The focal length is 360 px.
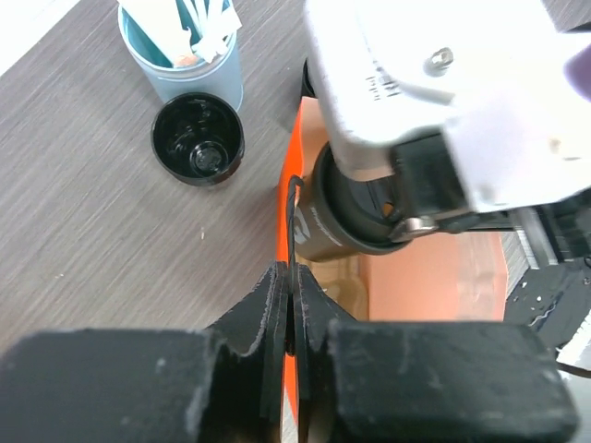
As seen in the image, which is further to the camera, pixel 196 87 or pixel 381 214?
pixel 196 87

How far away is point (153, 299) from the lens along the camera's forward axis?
1.479 ft

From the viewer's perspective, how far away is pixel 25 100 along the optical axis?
18.07 inches

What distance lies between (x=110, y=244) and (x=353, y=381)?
1.580ft

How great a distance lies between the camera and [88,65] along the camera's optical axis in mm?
471

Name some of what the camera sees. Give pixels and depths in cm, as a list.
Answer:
- upturned black lid (198, 137): 42.6 cm

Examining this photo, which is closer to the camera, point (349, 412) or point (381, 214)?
point (349, 412)

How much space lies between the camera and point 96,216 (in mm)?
453

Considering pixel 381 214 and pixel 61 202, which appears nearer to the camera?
pixel 381 214

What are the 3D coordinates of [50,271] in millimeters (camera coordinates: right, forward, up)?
(-303, 442, -59)

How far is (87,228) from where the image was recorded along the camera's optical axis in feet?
1.480

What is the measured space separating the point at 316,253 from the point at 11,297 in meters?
0.398

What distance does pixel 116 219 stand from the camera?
0.456 m

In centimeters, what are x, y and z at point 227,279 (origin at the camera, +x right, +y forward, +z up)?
(-8.8, 46.2, -7.1)

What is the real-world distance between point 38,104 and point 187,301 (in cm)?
31.7

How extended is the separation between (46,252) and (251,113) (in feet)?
1.022

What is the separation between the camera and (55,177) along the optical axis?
1.487 ft

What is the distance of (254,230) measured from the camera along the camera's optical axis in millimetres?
472
